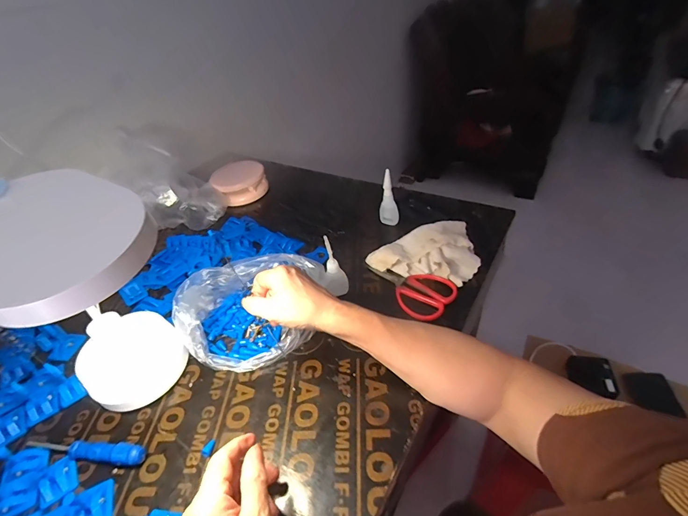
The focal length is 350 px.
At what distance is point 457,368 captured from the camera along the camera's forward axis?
0.368 metres

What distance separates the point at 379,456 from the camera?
1.188ft

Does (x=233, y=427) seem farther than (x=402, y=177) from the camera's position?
No

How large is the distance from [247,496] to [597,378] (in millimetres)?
731

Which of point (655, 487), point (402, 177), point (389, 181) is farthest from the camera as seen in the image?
point (402, 177)

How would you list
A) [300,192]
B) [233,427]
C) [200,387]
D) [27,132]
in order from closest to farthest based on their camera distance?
[233,427], [200,387], [300,192], [27,132]

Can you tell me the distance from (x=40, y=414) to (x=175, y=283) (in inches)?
9.50

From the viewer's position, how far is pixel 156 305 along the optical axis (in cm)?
56.0

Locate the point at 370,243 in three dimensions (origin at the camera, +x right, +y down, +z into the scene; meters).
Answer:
(0.048, -0.026, 0.626)

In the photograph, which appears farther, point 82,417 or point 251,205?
point 251,205

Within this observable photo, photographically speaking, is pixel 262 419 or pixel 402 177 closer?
pixel 262 419

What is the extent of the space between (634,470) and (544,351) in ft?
1.947

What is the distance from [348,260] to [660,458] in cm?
44.2

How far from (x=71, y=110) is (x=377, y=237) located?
1.036 meters

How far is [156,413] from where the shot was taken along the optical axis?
427mm

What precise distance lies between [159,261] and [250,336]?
0.879 feet

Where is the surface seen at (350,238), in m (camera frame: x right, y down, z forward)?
(0.012, -0.035, 0.637)

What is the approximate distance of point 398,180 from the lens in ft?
7.284

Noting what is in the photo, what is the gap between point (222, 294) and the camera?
0.549 m

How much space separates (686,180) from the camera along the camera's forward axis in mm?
1807

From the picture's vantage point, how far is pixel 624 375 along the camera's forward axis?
2.294ft

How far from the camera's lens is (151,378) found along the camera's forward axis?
45.0 centimetres

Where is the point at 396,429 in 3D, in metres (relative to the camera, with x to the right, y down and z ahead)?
(0.057, 0.187, 0.381)
